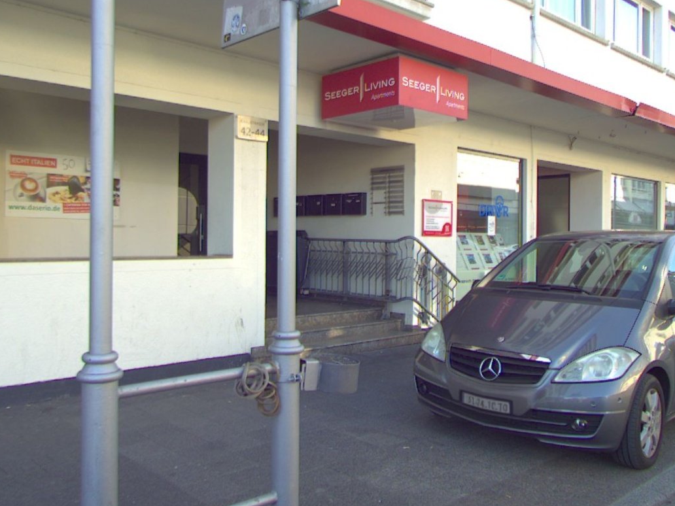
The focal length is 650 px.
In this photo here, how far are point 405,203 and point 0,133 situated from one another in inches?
204

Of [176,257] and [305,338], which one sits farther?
[176,257]

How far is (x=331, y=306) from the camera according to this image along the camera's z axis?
8.98 m

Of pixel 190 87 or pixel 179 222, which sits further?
pixel 179 222

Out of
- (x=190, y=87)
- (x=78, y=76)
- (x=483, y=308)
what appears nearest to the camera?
(x=483, y=308)

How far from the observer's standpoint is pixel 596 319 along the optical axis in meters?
4.53

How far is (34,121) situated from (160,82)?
2.11 meters

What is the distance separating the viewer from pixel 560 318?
4601 mm

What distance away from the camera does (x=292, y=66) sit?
276 cm

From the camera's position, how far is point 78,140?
7.77 metres

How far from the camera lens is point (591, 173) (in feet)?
44.1

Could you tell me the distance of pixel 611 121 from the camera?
447 inches

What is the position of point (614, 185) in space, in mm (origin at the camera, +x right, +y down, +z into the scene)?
(5666, -1322, 13449)

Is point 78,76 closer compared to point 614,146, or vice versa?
point 78,76

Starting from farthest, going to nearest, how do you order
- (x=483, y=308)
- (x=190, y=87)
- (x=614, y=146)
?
(x=614, y=146) > (x=190, y=87) > (x=483, y=308)

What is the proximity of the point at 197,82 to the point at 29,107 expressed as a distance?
227cm

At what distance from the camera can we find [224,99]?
6794 millimetres

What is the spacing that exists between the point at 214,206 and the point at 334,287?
322 cm

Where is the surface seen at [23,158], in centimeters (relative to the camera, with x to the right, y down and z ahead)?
(-361, -104, 734)

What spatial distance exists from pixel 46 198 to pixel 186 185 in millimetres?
1958

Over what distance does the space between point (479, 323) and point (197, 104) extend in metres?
3.65

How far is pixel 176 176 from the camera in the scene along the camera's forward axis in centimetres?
869

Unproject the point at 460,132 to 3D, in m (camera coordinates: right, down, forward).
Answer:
(1.83, -1.74, 9.72)
